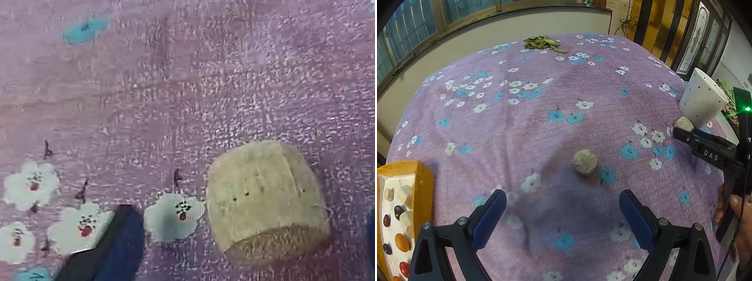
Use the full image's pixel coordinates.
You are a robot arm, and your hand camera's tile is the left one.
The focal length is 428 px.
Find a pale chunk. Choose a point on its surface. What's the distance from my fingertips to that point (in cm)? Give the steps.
Where the fingertips would meet: pixel (255, 219), depth ≈ 12.9 cm
Pale chunk: pixel (266, 214), depth ≈ 10.7 cm
Ahead = object depth - fingertip depth = 10.7 - 12.9 = -2.2 cm
Right of the fingertips ≈ 0.3 cm
Down from the fingertips ≈ -0.7 cm
Total distance = √(ahead² + right² + down²) = √((-2.2)² + 0.3² + (-0.7)²) = 2.3 cm
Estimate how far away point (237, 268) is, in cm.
12.5
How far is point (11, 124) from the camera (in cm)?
17.2
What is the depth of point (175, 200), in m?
0.142
